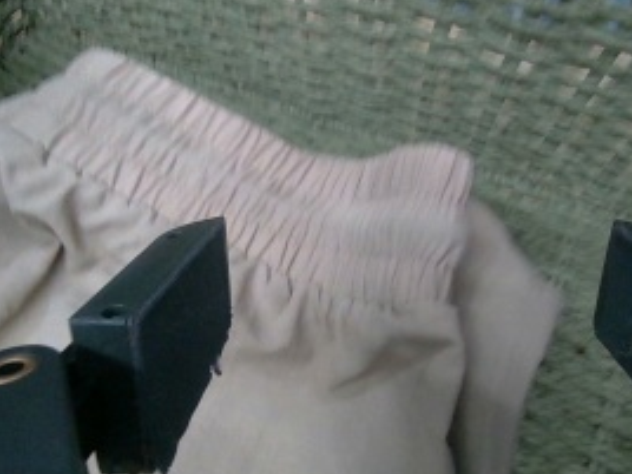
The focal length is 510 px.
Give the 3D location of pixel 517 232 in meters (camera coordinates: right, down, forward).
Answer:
(0.082, -0.002, 0.202)

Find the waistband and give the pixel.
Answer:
[312,229]

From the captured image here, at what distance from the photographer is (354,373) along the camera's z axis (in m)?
0.151

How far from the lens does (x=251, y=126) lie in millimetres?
196

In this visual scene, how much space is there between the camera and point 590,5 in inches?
5.33

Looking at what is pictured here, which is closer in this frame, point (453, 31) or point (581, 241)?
point (453, 31)

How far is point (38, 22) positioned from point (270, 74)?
6.16 inches

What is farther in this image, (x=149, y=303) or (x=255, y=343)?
(x=255, y=343)

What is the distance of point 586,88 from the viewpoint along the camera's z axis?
157 millimetres

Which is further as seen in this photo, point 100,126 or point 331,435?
point 100,126

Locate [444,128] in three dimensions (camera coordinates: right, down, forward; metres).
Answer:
(0.053, -0.045, 0.208)

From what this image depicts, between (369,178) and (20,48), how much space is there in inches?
9.42

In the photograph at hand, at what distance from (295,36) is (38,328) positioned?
14.4cm

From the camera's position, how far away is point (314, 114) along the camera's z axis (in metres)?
0.242

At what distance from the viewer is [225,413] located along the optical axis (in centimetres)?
17.7

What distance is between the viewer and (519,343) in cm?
12.9

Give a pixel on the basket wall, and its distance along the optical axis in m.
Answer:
(595, 97), 0.159 m

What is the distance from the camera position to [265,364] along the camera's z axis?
0.174m

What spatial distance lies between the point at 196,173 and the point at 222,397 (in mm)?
79
